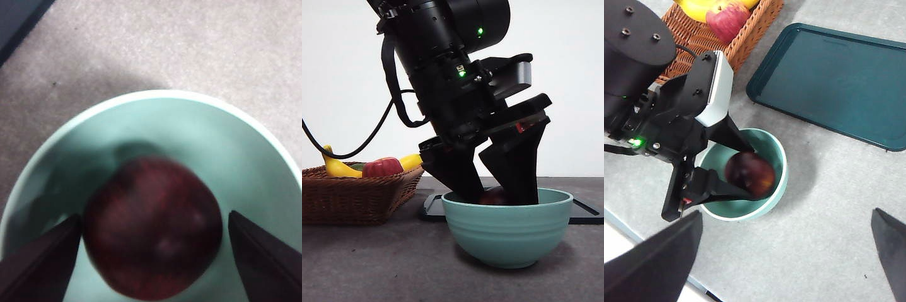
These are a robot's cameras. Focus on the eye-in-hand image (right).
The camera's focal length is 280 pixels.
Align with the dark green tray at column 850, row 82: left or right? right
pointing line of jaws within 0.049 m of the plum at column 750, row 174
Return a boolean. false
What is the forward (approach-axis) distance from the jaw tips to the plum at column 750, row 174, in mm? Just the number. 193
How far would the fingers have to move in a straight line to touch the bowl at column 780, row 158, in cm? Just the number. 22
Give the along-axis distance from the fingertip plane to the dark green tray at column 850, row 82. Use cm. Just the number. 32
